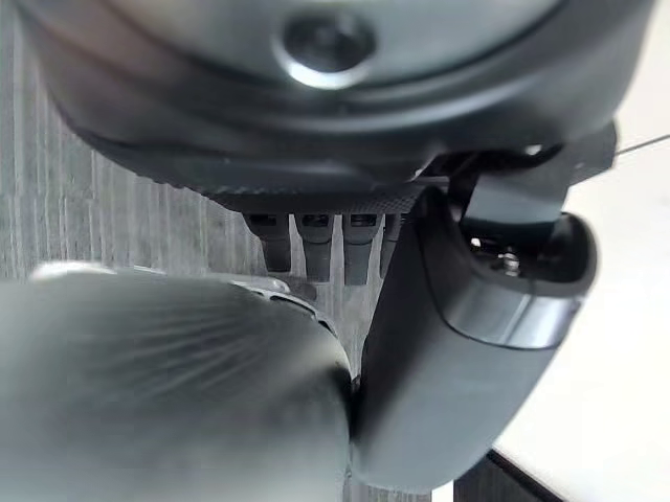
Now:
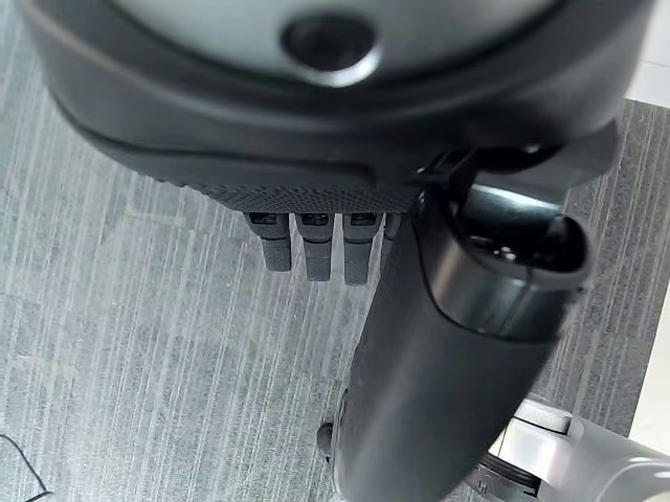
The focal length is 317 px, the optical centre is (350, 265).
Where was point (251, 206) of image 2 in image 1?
on the gripper
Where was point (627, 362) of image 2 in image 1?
hidden
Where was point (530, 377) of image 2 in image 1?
on the gripper
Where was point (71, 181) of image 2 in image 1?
out of view
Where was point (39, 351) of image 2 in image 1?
out of view
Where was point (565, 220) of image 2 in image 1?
on the gripper
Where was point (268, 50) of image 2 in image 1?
moved
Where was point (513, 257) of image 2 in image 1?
on the gripper
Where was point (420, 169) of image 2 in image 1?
on the gripper
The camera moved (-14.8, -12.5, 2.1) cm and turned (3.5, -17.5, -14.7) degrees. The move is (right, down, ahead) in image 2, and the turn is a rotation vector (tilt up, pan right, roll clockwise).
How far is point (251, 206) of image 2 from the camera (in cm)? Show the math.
Same point in image 1: it moves with the camera, so can't triangulate
Estimated depth ≈ 8.4 cm
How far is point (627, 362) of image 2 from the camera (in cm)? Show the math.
Same point in image 1: hidden, so can't triangulate
Estimated depth ≈ 56.7 cm
